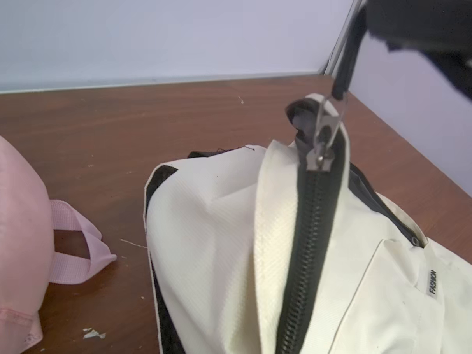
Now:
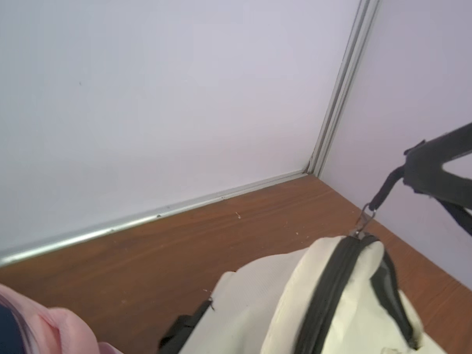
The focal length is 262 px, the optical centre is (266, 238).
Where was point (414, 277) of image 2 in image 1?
[438, 198]
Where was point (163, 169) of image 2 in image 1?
[148, 13]
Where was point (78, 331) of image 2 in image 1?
[13, 162]
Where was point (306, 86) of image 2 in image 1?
out of view
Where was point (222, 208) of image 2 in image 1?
[223, 89]
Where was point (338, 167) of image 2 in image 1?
[364, 67]
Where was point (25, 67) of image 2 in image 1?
out of view
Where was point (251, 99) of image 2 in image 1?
out of view
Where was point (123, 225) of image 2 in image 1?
[94, 84]
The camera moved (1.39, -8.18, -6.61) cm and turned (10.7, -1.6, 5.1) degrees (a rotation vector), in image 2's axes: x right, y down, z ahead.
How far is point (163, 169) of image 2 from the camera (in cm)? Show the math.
In image 1: (148, 13)
Lens distortion: small, but non-square pixels can throw off triangulation
Depth by eye: about 46.8 cm
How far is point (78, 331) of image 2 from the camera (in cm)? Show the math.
In image 1: (13, 162)
Lens distortion: small, but non-square pixels can throw off triangulation
Depth by eye: about 24.9 cm
